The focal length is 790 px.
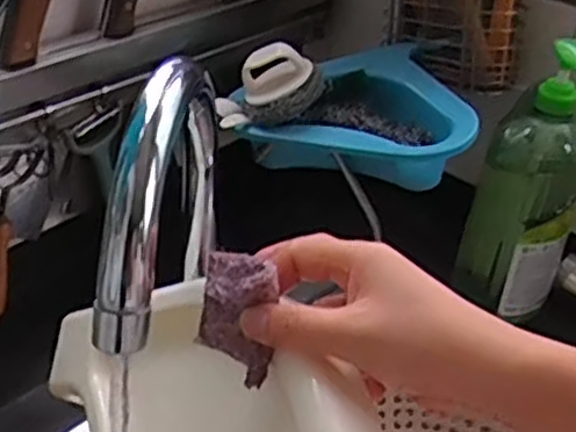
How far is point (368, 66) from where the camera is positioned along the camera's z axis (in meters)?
0.782

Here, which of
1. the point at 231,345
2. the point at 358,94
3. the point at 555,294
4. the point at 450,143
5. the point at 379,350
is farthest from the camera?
the point at 555,294

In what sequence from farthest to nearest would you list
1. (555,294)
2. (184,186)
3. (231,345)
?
(555,294) > (184,186) > (231,345)

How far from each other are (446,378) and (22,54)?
0.447 m

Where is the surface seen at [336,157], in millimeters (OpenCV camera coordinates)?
(43, -53, 712)

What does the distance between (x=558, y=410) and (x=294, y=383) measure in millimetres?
113

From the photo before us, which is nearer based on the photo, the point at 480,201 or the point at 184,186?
the point at 184,186

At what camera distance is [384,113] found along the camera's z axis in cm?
75.1

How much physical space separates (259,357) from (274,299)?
0.028m

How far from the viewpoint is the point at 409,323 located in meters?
0.340

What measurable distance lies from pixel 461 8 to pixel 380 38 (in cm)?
10.3

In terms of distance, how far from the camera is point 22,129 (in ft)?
2.228

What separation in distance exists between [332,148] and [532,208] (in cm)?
20.3

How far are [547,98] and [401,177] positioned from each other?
0.151m

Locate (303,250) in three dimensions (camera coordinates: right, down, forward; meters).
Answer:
(0.008, 0.017, 0.383)

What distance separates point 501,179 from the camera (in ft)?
2.432

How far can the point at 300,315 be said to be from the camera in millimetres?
353

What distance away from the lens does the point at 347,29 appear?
905 millimetres

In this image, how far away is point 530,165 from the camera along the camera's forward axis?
2.391 ft

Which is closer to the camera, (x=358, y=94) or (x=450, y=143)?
(x=450, y=143)

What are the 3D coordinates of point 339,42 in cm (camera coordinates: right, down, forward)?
(6.0, -20.3, 92.3)

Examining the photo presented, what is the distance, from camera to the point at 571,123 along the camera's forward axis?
717 mm

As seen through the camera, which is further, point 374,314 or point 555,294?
point 555,294
